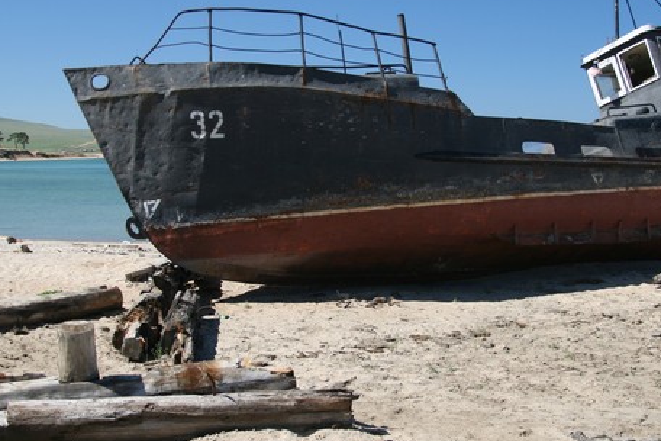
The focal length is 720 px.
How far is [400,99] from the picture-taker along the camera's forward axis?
9.36 m

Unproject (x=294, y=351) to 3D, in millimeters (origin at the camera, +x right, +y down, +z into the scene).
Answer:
(-327, 1209, 6748)

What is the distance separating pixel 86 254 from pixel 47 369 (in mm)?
8902

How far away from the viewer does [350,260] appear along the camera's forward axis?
31.3 ft

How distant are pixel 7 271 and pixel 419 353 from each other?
7457 millimetres

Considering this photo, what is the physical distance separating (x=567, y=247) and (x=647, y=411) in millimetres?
5897

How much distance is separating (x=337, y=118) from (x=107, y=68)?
2896mm

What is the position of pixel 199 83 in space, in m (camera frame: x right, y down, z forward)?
(-1.60, -1.68, 8.73)

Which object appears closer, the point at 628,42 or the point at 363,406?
the point at 363,406

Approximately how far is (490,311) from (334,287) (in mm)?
2243

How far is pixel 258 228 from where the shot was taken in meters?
9.05

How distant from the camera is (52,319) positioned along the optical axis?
26.0ft

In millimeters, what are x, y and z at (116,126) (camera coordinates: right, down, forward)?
(-2640, -1161, 8890)

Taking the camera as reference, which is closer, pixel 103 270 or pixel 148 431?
pixel 148 431

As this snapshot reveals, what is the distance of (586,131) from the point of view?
35.5ft

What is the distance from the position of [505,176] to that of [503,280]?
1.65m

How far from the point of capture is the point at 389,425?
481 centimetres

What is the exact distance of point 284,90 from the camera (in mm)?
8875

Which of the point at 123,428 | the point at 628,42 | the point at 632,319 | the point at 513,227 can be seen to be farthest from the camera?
the point at 628,42

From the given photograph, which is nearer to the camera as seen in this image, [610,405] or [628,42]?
[610,405]

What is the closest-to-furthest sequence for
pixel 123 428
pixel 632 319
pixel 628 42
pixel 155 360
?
1. pixel 123 428
2. pixel 155 360
3. pixel 632 319
4. pixel 628 42

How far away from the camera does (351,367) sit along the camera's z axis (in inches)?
246

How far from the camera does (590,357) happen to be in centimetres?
661
